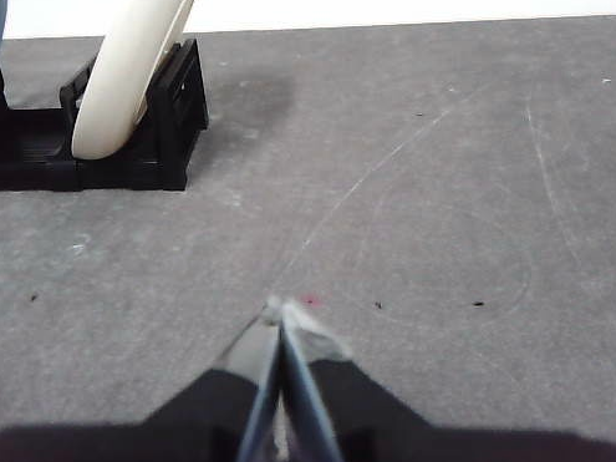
1. Checking: how far is the surface at (46, 87) from my camera right now?
58.7 centimeters or so.
2. I wonder if the surface at (472, 208) is further away from the camera than the surface at (507, 340).
Yep.
3. Guess how far the surface at (204, 384) is from the lens.
9.1 centimeters from the camera.
